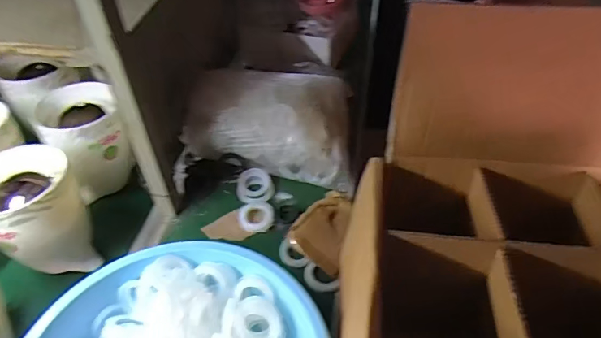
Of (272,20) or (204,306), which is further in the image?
(272,20)

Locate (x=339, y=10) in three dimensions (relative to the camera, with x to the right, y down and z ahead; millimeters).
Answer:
(109, -438, 1248)

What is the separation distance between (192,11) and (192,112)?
0.201 m

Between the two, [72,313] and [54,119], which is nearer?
[72,313]

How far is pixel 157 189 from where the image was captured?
2.619 ft

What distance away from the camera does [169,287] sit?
0.617 m

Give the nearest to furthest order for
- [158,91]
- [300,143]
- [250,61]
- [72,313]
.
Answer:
[72,313], [158,91], [300,143], [250,61]

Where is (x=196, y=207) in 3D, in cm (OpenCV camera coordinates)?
(-20.3, 7.5, 87.7)

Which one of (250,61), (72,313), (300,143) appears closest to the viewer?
(72,313)

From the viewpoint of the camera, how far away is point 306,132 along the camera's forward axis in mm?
859

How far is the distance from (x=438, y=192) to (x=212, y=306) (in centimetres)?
35.4

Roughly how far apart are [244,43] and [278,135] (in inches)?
16.48

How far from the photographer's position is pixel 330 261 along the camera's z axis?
744 mm

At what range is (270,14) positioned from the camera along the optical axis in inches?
46.63

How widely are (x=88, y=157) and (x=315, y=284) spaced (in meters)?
0.447

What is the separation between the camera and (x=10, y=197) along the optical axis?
71.9 centimetres

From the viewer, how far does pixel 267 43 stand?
3.850 ft

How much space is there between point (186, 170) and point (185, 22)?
0.954 ft

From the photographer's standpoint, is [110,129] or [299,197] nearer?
[110,129]

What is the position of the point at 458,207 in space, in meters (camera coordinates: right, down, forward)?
(0.230, 0.056, 0.657)

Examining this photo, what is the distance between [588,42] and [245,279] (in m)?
0.486

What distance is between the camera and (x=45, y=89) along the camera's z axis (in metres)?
0.935

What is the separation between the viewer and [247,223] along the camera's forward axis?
82.8 centimetres
